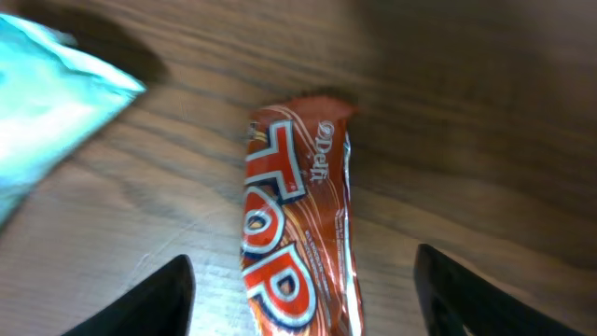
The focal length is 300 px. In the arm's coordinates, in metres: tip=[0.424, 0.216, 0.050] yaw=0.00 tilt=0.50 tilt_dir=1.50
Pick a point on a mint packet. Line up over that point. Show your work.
Mint packet: at (65, 91)
Going straight down, the gripper lands at: (292, 254)
Gap right in the picture: about -0.086 m
Gap up in the picture: about 0.065 m
Picture right, in the arm's axes = (cos(yaw), sin(yaw)) = (cos(0.00), sin(0.00)) = (1.000, 0.000)
Picture up, in the arm's axes = (-sin(yaw), cos(yaw)) = (0.000, 1.000)
Move = gap right * picture right + gap up * picture up = -0.086 * (1.000, 0.000) + 0.065 * (0.000, 1.000) = (-0.086, 0.065) m
Target = tip + move = (0.424, 0.216) + (-0.086, 0.065) = (0.338, 0.281) m
Length of the move = sqrt((-0.086)^2 + 0.065^2) = 0.108 m
Already lined up (within 0.02 m)? 0.108 >= 0.02, so no
